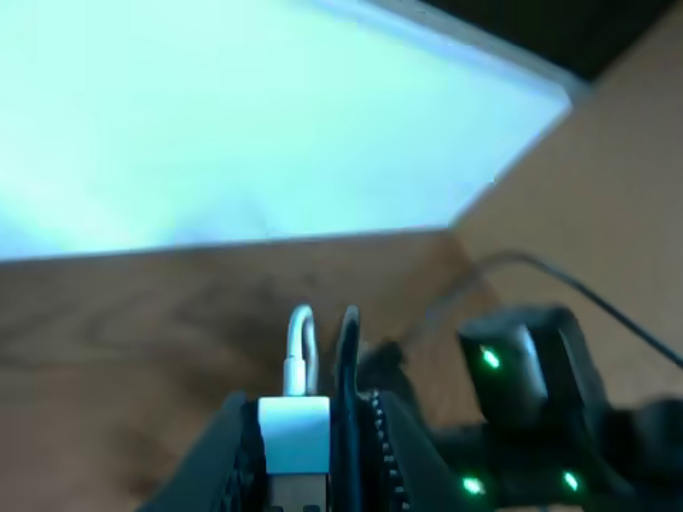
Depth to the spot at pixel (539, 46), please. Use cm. 72.2
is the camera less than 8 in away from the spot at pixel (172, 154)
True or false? False.
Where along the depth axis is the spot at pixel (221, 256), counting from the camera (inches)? 25.6
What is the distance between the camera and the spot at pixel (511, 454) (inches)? 11.7
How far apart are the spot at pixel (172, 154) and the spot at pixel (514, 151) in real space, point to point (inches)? 27.5
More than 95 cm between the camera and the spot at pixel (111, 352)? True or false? False.
